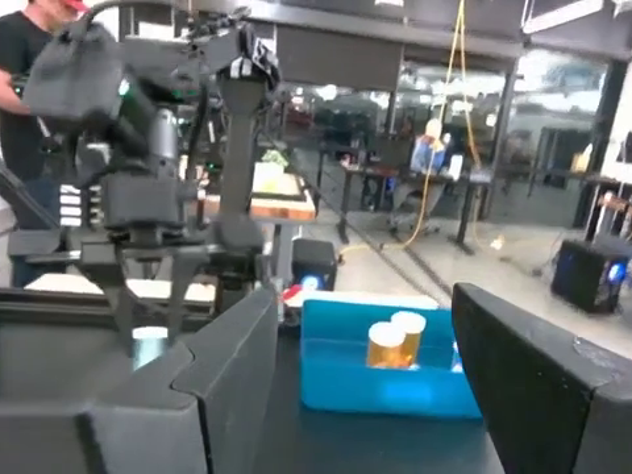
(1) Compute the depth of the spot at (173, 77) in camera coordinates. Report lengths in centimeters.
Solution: 35.6 cm
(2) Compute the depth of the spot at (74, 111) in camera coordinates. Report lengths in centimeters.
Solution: 28.0 cm
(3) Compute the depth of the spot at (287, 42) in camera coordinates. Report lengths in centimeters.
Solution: 479.8 cm
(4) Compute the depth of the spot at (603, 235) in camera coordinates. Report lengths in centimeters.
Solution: 334.9 cm
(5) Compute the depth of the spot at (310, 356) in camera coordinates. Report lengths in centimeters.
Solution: 61.7 cm
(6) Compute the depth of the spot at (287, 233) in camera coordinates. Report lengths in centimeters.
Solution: 176.0 cm
